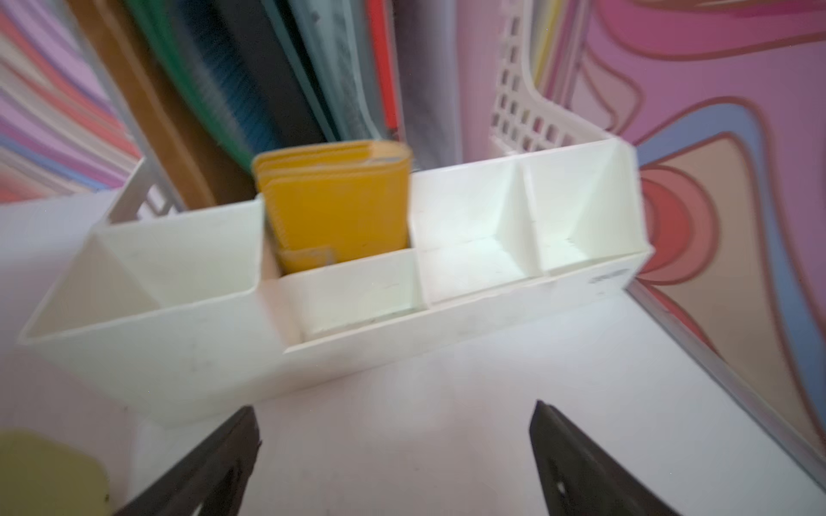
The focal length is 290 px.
Looking at this photo, what's the depth of the white divided tray located at [357, 308]? Tell me briefly. Answer: I'd say 18.8 cm.
Looking at this photo, what's the depth of the yellow pouch located at [335, 200]? Tell me briefly. Answer: I'd say 14.1 cm.
pointing line of jaws within 4 cm of the yellow pouch located at [335, 200]
Return a boolean. Answer: False
Tell me which way, left or right, the TCP should go for the white divided tray located at [357, 308]. Tell me briefly. Answer: Pretty sure it's left.
